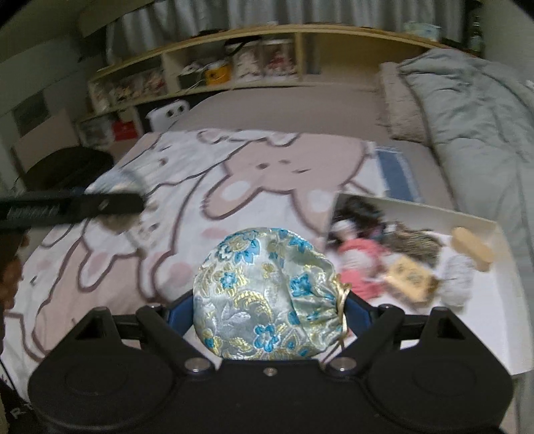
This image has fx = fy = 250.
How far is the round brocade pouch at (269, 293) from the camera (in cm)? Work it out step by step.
True size ~ 7.8 cm
Endpoints: (193, 294), (344, 293)
Size in pixels = sqrt((344 - 193)**2 + (294 - 293)**2) = 151 px
Distance = focal length * true size / size in pixels = 250 * 7.8 / 151 = 12.9 cm
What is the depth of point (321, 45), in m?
1.021
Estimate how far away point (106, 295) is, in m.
0.320
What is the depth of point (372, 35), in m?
0.737
